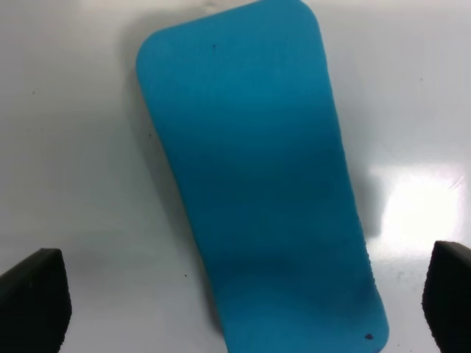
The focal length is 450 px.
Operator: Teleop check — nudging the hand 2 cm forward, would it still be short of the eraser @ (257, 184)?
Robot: Yes.
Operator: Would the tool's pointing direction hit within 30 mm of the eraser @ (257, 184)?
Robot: Yes.
